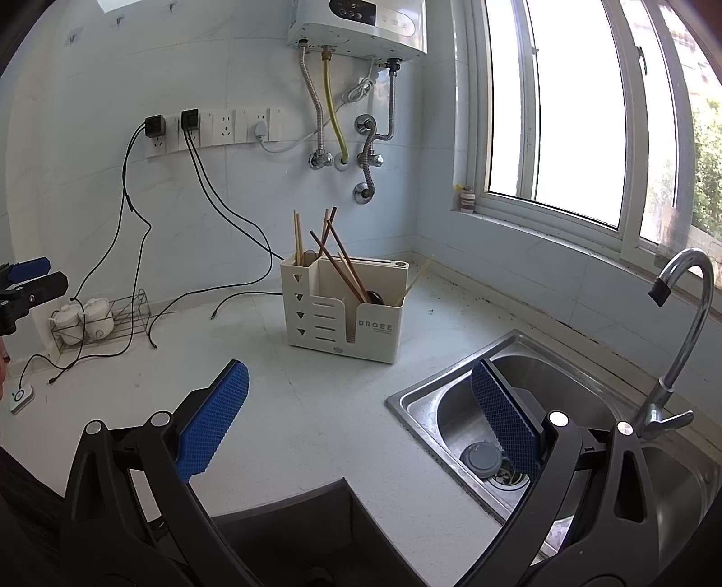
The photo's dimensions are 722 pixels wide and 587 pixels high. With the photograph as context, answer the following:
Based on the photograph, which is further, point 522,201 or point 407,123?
point 407,123

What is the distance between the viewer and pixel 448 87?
65.1 centimetres

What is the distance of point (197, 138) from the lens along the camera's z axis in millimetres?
503

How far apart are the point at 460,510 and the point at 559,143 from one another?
0.83 meters

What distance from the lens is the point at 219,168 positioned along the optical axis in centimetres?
56.7

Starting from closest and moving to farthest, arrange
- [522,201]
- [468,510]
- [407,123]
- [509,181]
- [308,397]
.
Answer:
[468,510] → [308,397] → [522,201] → [509,181] → [407,123]

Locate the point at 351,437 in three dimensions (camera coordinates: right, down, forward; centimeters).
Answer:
(-1.1, 20.8, 34.0)

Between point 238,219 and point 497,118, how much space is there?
797mm

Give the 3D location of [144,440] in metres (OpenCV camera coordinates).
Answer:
(-0.062, 0.045, 0.052)

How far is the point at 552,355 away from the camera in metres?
0.48

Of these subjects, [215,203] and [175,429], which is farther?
[215,203]

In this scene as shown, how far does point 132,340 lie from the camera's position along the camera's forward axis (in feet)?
1.60

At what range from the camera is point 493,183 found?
29.02 inches

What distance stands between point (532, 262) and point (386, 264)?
398 mm

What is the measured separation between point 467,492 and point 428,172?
853 millimetres

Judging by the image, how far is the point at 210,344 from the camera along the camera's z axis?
1.685 feet

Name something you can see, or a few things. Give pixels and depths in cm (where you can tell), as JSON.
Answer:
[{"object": "cream plastic utensil holder", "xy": [345, 312], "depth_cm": 48.3}, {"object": "wooden chopsticks", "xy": [343, 262]}]

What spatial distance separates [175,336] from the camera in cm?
52.7
